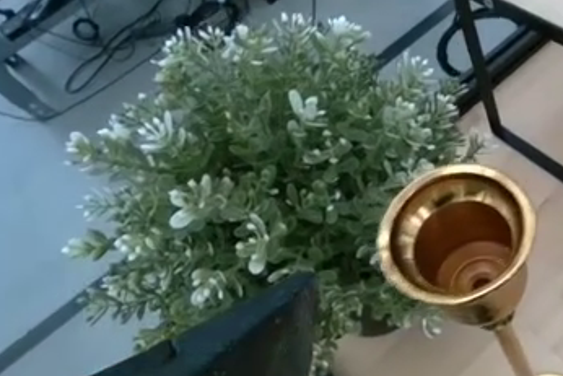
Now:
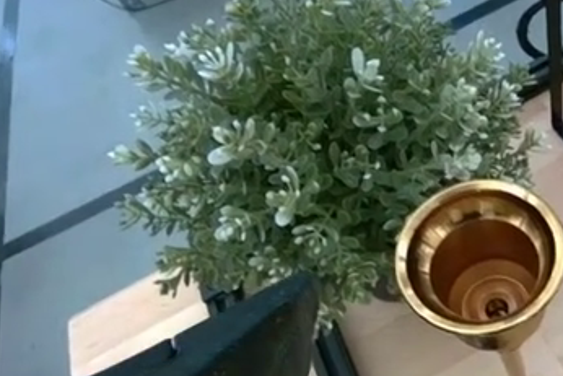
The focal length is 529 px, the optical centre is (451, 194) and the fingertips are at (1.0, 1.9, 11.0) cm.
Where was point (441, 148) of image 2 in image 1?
[394, 167]
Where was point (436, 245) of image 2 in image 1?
[415, 233]
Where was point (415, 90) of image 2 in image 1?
[357, 118]
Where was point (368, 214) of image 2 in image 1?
[338, 247]
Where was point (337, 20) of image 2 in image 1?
[267, 69]
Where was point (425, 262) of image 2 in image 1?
[408, 250]
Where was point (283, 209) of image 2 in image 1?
[256, 256]
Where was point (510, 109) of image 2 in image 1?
[449, 120]
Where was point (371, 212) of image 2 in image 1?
[341, 245]
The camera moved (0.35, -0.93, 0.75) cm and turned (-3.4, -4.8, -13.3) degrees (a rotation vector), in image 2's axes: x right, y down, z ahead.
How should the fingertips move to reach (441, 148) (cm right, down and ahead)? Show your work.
In image 1: (394, 167)
Lens distortion: small
Without the rotation = (394, 167) rotated by (3.4, 4.8, 13.3) degrees = (449, 129)
Shift in y = 129 - 148 = -19 px
Pixels from centre = 129 - 194 = -65 px
Depth = (focal length × move down - pixels from centre × move ahead) / shift = (529 × (-0.93) - (-65) × 0.75) / (-19) = (-491.97 - (-48.75)) / (-19) = -443.22 / (-19) = 23.3 cm
Right of the camera = (x - centre x) × depth / focal length = (441 - 451) × 23.3 / 529 = -0.4 cm
Down from the camera = (y - centre y) × depth / focal length = (148 - 194) × 23.3 / 529 = -2.0 cm
Offset = (right, down, depth) - fingertips = (-0.4, -2.0, 23.3) - (1.0, 1.9, 11.0) = (-1.4, -3.9, 12.3) cm
Between the fingers? no
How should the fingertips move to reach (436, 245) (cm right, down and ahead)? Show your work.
In image 1: (415, 233)
Lens distortion: small
Without the rotation = (415, 233) rotated by (3.4, 4.8, 13.3) degrees = (455, 198)
Shift in y = 198 - 245 = -47 px
Pixels from centre = 198 - 194 = 4 px
Depth = (focal length × move down - pixels from centre × move ahead) / shift = (529 × (-0.93) - 4 × 0.75) / (-47) = (-491.97 - 3) / (-47) = -494.97 / (-47) = 10.5 cm
Right of the camera = (x - centre x) × depth / focal length = (436 - 451) × 10.5 / 529 = -0.3 cm
Down from the camera = (y - centre y) × depth / focal length = (245 - 194) × 10.5 / 529 = 1.0 cm
Offset = (right, down, depth) - fingertips = (-0.3, 1.0, 10.5) - (1.0, 1.9, 11.0) = (-1.3, -0.9, -0.5) cm
Between the fingers? yes
